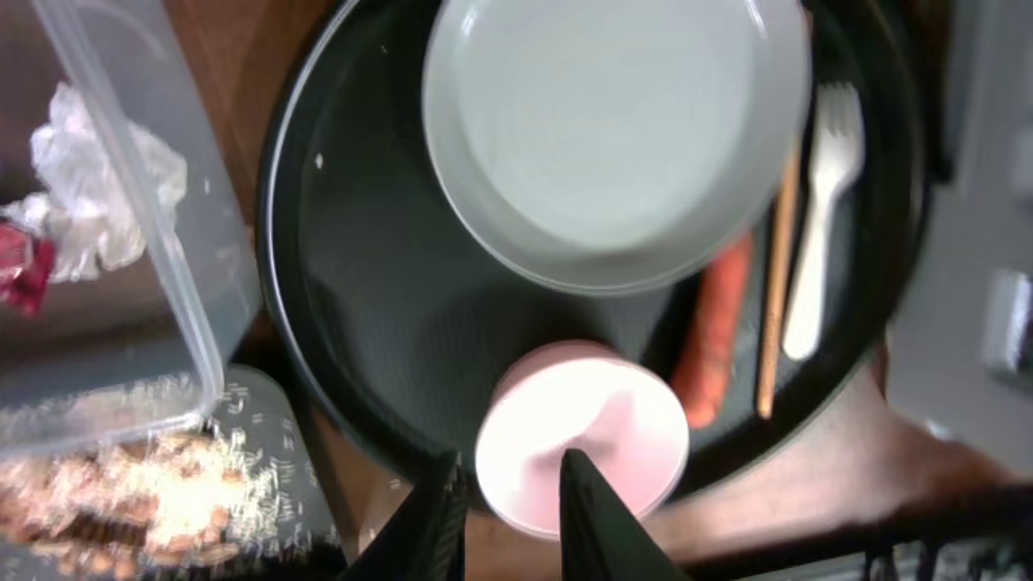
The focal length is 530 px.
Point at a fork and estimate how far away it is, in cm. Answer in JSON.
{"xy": [836, 158], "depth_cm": 28.0}
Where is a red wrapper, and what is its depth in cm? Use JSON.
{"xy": [26, 252], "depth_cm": 24.9}
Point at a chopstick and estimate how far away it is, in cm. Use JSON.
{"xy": [791, 176], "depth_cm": 28.7}
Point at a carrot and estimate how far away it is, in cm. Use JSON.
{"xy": [704, 363], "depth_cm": 30.3}
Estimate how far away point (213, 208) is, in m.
0.264
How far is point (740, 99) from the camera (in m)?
0.270
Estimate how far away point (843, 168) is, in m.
0.282
